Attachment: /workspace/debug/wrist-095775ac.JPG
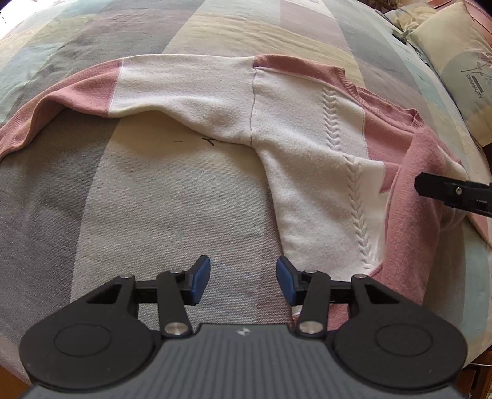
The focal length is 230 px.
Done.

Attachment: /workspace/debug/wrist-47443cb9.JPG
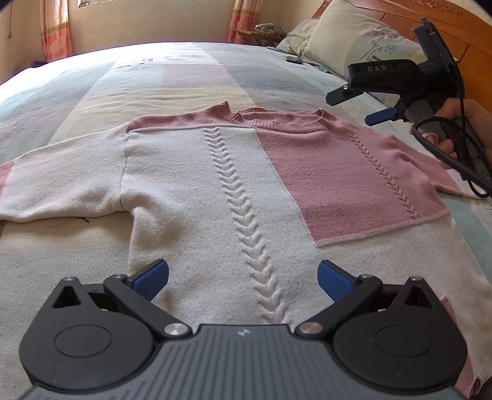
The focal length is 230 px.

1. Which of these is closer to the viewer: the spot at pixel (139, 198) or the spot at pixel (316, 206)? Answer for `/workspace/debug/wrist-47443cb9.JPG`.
The spot at pixel (139, 198) is closer.
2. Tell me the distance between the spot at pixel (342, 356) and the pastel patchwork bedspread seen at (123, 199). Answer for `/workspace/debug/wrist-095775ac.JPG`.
It's about 19.7 centimeters.
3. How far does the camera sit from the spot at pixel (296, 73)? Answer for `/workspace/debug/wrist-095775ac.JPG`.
Around 28.4 centimeters.
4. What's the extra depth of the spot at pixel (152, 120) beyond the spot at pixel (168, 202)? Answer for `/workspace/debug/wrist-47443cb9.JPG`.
About 9.5 centimeters.
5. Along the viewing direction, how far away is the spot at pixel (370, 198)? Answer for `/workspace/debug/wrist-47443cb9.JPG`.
Around 24.7 centimeters.
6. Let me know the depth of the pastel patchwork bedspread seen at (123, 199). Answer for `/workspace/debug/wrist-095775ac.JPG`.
About 18.4 centimeters from the camera.
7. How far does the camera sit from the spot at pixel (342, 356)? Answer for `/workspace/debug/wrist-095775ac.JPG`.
4.4 centimeters or so.
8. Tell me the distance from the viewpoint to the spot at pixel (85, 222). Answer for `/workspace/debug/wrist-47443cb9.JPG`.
Around 17.5 centimeters.
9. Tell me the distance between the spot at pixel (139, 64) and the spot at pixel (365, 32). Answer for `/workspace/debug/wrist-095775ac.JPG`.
About 66.3 centimeters apart.
